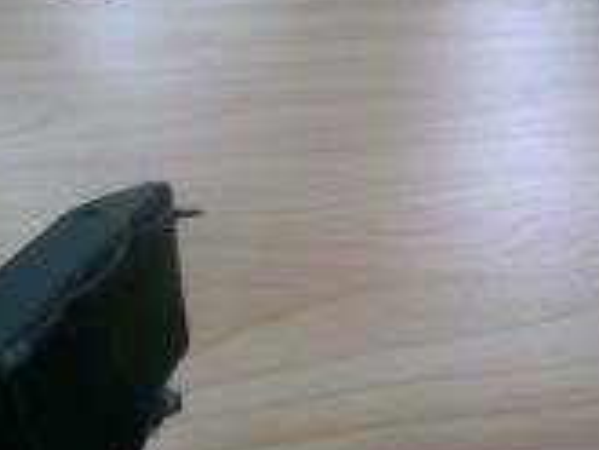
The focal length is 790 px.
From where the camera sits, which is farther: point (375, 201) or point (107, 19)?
point (107, 19)

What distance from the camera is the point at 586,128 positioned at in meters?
0.25

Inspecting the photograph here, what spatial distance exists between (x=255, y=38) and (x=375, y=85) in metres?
0.07

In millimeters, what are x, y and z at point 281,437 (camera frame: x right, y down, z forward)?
(-3, 45, 174)

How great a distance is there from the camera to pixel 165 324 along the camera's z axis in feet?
0.30

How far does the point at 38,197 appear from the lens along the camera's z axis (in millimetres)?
265

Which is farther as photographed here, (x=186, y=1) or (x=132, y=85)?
(x=186, y=1)

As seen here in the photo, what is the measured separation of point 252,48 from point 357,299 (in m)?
0.17

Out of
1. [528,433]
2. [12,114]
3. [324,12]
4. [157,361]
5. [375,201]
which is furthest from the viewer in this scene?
[324,12]

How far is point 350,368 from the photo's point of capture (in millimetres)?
186

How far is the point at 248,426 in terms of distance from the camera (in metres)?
0.18

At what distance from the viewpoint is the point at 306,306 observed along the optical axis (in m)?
0.21

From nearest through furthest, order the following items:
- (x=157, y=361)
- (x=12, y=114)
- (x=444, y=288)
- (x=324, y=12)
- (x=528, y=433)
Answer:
(x=157, y=361), (x=528, y=433), (x=444, y=288), (x=12, y=114), (x=324, y=12)

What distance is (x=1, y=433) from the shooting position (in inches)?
2.69

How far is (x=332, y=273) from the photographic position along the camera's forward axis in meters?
0.21

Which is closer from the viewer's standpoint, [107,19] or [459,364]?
[459,364]

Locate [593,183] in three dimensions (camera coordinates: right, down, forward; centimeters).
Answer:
(8.9, -1.2, 22.8)

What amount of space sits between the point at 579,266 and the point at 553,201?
0.098 ft

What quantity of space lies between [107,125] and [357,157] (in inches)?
3.83

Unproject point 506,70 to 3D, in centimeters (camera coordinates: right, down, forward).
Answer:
(7.9, -5.9, 29.2)

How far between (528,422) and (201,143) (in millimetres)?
156

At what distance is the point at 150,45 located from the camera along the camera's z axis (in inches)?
13.91

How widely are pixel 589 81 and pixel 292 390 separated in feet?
0.55
